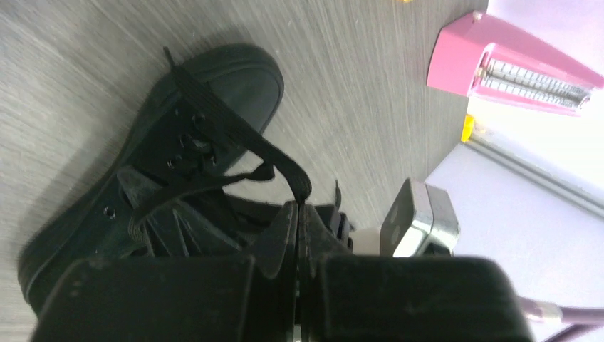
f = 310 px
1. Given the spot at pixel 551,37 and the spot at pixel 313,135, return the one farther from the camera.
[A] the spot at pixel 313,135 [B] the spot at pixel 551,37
[B] the spot at pixel 551,37
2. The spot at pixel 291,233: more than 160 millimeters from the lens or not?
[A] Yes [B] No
[B] No
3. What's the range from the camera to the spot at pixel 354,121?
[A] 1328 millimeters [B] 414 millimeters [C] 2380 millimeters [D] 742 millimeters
[B] 414 millimeters
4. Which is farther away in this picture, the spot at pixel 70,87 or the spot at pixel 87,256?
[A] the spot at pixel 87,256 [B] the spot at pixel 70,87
[A] the spot at pixel 87,256
